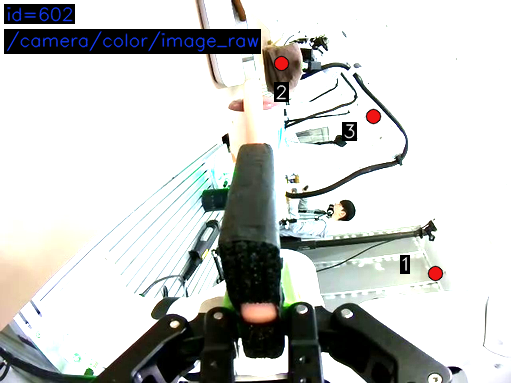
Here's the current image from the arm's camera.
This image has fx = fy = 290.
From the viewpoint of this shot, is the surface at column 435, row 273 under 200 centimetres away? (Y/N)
N.
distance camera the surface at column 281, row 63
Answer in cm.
Close to 78.2 centimetres.
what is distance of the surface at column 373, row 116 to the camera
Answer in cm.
91.9 centimetres or so.
